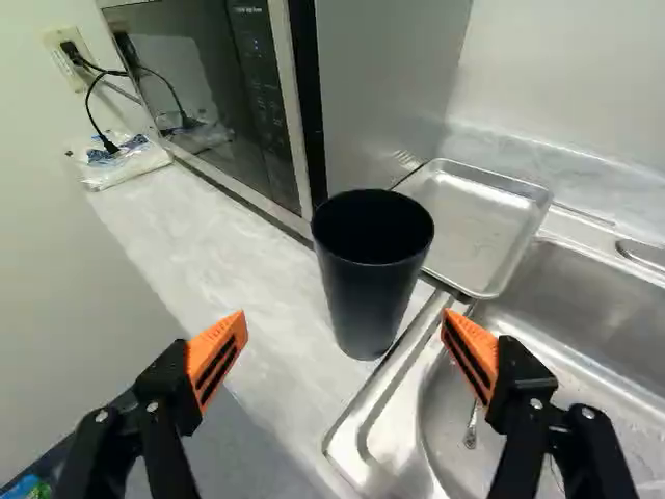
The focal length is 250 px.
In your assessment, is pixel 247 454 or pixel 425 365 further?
pixel 247 454

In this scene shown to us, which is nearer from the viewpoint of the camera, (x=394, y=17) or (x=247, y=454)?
(x=394, y=17)

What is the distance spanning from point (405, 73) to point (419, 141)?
0.147 meters

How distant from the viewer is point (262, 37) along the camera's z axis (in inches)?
8.31

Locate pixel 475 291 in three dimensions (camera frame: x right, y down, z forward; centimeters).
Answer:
(17.0, 4.0, 31.5)

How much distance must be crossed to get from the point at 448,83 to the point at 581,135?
24.9 cm

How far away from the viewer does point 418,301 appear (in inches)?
12.83

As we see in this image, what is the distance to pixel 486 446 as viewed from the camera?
1.277 ft

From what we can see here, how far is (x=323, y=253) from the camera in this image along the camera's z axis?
0.170m

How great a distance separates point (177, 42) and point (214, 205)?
0.252 m

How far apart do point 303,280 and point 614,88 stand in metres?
0.560

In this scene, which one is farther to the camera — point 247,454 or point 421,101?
point 247,454

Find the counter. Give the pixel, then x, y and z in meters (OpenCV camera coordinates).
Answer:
(192, 233), at (-0.260, -0.047, 0.430)

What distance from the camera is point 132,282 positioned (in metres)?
0.818

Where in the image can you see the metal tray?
(472, 225)

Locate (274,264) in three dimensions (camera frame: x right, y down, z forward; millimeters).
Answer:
(-102, 7, 375)

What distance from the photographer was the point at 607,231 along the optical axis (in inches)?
16.25

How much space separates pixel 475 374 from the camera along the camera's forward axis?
13.4 cm

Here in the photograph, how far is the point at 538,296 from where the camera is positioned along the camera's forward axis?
1.484 feet
